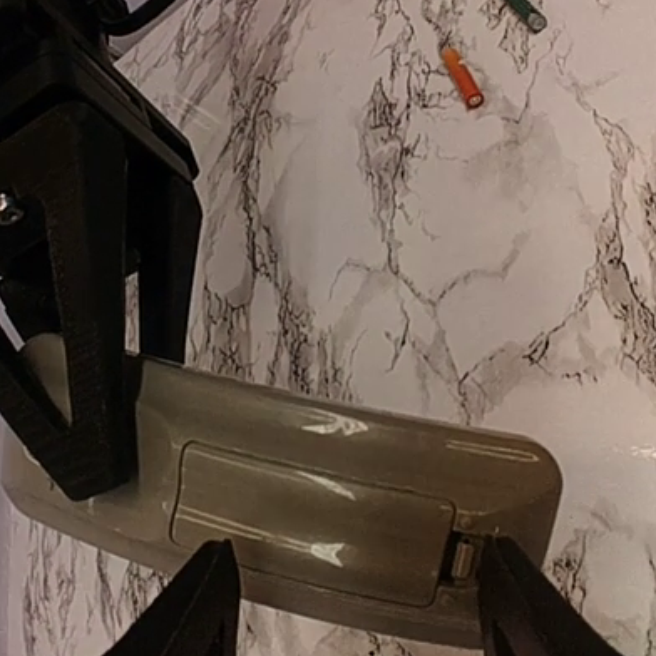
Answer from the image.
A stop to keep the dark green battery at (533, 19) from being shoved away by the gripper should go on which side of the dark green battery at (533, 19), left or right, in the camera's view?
Right.

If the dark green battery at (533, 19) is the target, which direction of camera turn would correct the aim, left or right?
Right.

